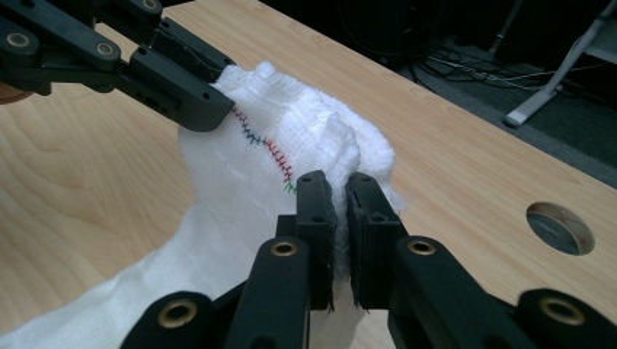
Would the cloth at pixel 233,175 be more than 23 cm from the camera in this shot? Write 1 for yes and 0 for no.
0

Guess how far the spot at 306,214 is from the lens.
~7.5 cm.

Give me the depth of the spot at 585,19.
~151.3 cm.

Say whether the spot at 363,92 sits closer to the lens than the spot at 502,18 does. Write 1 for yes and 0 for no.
1

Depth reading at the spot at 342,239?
~8.9 cm.

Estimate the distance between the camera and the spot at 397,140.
~30.8 cm.

